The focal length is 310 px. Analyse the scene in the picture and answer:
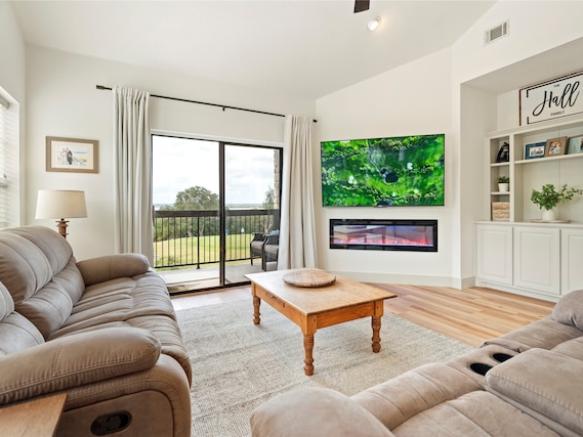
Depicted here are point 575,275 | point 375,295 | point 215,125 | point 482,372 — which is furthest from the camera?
point 215,125

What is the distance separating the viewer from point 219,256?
4234 mm

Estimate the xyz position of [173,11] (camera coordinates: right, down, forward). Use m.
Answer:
(-1.10, -1.94, 2.92)

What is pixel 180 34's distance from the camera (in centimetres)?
321

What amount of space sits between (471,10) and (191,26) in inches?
122

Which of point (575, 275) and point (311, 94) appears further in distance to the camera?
point (311, 94)

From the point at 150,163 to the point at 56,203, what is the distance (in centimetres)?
103

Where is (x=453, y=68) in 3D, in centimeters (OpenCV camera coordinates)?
(210, -195, 385)

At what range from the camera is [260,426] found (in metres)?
0.78

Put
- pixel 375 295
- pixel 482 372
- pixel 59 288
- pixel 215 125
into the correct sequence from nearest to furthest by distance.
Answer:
pixel 482 372
pixel 59 288
pixel 375 295
pixel 215 125

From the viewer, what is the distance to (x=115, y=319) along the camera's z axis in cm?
169

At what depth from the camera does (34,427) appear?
0.76 m

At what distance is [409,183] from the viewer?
407cm

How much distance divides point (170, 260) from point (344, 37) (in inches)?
137

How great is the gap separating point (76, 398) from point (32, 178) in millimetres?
3094

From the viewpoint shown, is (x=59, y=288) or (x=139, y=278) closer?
(x=59, y=288)

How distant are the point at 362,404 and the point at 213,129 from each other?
3.74 meters

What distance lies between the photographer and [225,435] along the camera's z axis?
148 cm

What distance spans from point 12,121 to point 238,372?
3.10 meters

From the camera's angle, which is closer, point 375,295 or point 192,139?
point 375,295

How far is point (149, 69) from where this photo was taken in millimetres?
3653

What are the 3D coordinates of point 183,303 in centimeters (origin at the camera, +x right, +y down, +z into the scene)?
(-124, 98, 359)

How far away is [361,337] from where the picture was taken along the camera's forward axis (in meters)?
2.51
